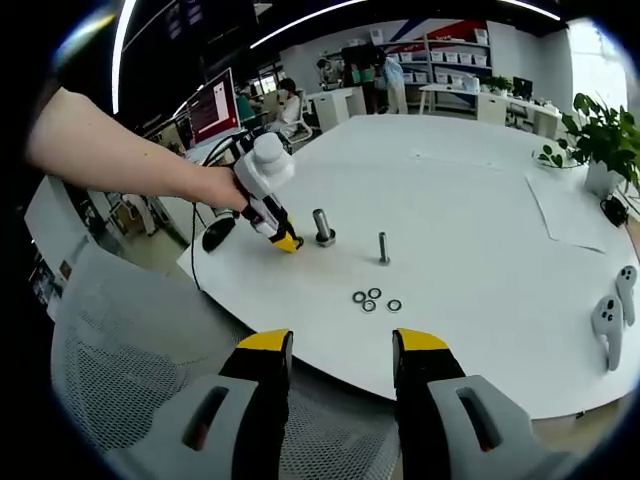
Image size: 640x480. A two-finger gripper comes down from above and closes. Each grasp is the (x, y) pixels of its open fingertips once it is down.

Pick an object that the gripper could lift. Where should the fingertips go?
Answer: [[310, 231], [335, 221]]

